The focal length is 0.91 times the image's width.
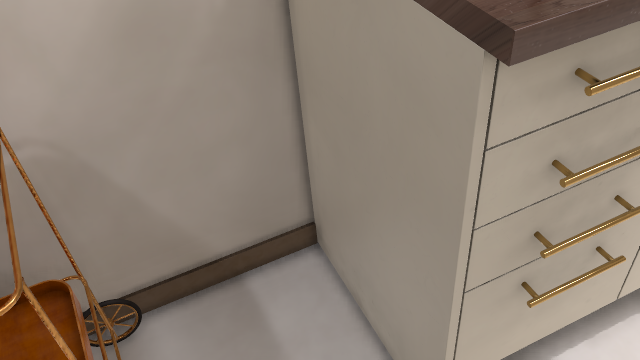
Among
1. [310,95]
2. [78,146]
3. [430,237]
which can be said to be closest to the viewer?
[430,237]

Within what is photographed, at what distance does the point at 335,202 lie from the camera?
1304mm

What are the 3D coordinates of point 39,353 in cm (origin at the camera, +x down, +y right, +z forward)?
(32.4, -52.3, 108.9)

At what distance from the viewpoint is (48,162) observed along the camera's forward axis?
1.114m

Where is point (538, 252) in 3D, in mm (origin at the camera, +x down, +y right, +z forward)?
(116, 349, 931)

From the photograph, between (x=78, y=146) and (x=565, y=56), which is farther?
(x=78, y=146)

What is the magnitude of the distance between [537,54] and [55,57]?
0.796m

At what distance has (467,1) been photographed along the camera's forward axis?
60.7 cm

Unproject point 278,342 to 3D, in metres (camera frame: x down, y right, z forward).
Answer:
(0.381, -0.097, 1.368)

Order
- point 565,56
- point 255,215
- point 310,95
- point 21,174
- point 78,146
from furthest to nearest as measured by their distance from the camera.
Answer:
point 255,215 > point 310,95 > point 78,146 > point 21,174 > point 565,56

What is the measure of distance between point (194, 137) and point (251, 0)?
1.016ft

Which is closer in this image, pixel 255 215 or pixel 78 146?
pixel 78 146

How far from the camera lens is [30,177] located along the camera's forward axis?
43.95 inches

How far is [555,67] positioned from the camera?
26.60 inches

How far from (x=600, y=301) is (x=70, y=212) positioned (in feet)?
3.584

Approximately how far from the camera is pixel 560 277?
1.023 m

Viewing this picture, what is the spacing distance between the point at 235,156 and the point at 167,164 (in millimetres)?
151

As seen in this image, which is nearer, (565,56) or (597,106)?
(565,56)

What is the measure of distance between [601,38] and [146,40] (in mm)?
748

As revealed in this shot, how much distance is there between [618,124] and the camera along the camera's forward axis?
0.807m

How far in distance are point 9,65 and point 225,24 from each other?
37.8 centimetres

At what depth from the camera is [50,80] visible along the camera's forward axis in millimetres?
1023

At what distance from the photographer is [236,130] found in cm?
126.0
